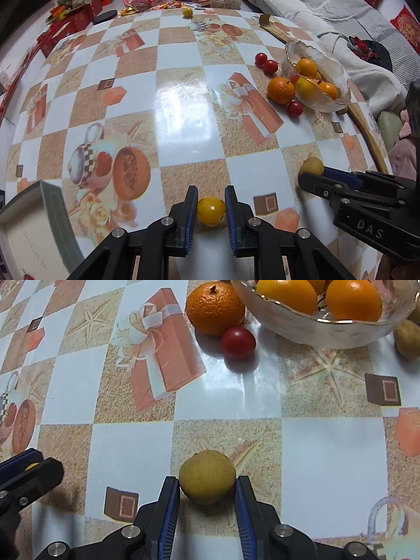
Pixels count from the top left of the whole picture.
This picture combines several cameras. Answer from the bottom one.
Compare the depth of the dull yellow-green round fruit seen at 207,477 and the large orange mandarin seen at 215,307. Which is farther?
the large orange mandarin
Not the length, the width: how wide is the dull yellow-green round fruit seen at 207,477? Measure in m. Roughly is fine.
0.03 metres
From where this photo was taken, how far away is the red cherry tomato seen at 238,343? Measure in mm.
137 millimetres
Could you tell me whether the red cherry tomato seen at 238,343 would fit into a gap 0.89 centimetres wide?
no
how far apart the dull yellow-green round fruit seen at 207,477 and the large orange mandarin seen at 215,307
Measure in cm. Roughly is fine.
9 centimetres
